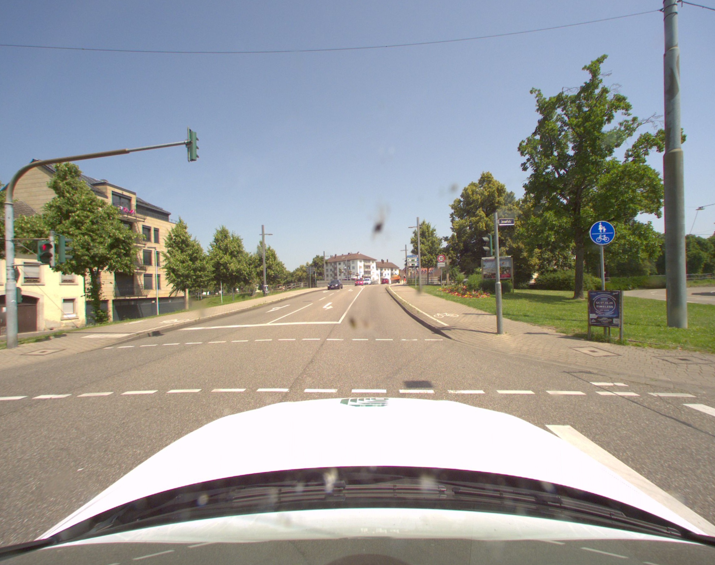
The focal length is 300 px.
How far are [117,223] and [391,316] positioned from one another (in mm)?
16407

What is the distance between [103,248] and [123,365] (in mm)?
14126

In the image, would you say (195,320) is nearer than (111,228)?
Yes

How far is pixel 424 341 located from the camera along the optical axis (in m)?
8.25

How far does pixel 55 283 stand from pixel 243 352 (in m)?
28.1

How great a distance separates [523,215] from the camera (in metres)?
40.3

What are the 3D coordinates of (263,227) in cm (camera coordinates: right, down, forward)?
(-997, -580, 3198)

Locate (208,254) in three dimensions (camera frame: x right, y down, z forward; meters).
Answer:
(-15.14, -2.76, 30.59)

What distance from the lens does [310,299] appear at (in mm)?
26902

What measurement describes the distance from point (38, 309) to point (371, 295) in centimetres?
2680

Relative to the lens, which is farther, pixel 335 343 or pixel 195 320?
pixel 195 320

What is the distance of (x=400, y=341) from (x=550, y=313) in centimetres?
851

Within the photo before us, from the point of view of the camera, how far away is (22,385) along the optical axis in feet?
18.4

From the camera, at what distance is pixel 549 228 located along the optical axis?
20.0 meters

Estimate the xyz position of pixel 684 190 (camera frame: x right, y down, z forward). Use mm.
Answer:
(9515, -2630, 8580)

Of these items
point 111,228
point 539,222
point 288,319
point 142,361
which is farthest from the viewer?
point 539,222

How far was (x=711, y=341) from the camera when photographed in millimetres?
6639

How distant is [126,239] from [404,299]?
17.9m

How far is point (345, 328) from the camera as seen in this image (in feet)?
35.3

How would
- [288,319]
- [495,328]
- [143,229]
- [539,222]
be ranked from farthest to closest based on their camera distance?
[143,229] → [539,222] → [288,319] → [495,328]

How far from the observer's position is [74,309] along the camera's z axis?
2595 cm

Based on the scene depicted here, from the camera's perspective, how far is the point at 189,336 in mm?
10650

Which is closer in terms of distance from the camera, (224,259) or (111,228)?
(111,228)
